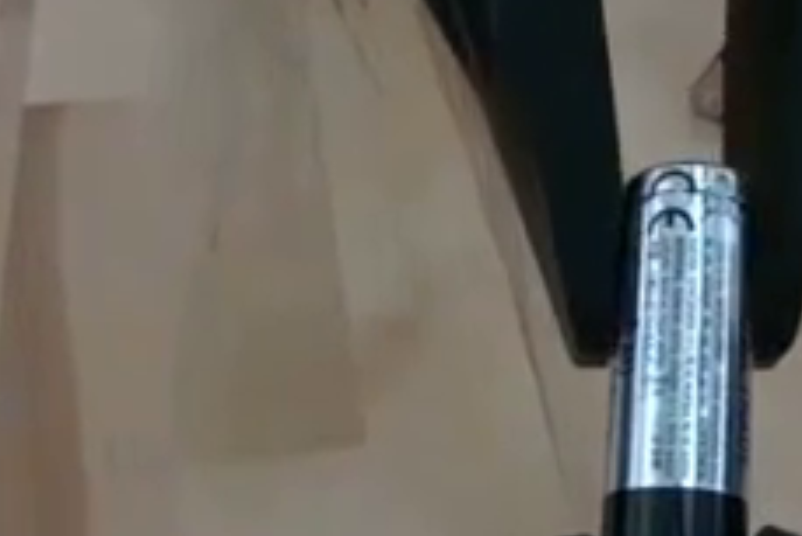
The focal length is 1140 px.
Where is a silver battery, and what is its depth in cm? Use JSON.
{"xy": [681, 355], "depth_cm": 10.8}
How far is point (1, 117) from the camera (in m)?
0.35
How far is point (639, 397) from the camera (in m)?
0.11
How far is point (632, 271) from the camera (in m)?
0.11
